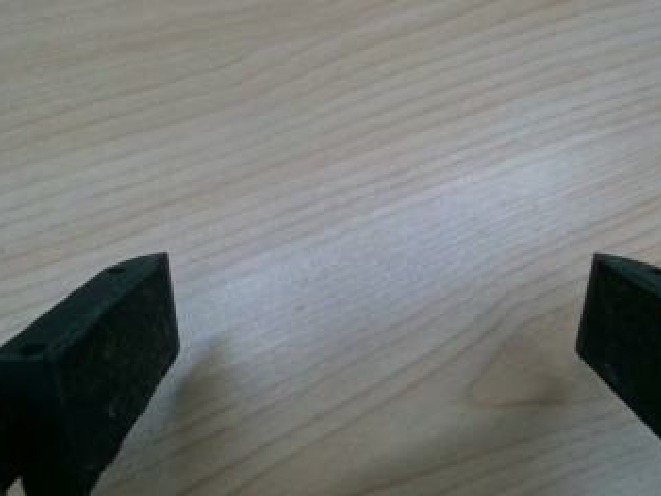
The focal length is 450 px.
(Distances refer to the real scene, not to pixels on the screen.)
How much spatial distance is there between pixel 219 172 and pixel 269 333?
5.3 centimetres

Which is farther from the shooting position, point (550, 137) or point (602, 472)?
point (550, 137)

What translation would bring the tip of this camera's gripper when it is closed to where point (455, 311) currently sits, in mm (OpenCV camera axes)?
(22, 8, 1)

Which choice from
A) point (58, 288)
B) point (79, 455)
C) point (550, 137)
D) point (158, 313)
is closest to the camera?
point (79, 455)

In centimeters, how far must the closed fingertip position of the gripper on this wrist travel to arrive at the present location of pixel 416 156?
4.6

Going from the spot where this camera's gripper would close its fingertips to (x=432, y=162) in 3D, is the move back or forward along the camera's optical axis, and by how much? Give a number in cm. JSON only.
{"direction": "forward", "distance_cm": 2.2}

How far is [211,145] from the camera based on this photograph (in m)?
0.14

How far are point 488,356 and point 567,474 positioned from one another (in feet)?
0.10

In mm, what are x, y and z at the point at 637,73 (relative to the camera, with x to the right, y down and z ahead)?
(106, -61, 154)

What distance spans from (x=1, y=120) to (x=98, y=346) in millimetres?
120

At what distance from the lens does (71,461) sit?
61mm

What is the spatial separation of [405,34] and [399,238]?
8.6 cm

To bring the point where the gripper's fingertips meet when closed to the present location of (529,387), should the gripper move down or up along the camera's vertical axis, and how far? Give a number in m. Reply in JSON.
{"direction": "down", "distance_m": 0.025}

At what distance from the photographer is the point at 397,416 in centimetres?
10.2

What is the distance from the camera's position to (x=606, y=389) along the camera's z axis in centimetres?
10.4

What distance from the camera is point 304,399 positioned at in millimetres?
104

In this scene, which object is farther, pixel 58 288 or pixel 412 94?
pixel 412 94

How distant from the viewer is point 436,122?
143mm

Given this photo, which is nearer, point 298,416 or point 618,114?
point 298,416

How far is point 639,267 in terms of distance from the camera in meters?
0.08

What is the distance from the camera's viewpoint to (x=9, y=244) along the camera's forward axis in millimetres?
123

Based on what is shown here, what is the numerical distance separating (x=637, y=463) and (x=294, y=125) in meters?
0.13

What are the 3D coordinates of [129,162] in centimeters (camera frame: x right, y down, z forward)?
(-6.1, -2.6, 13.7)

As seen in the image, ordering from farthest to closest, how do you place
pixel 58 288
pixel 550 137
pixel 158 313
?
pixel 550 137 → pixel 58 288 → pixel 158 313

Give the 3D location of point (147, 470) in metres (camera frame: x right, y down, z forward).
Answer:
(-0.040, 0.048, 0.097)

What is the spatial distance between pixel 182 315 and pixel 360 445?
0.05 metres

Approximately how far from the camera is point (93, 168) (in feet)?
0.44
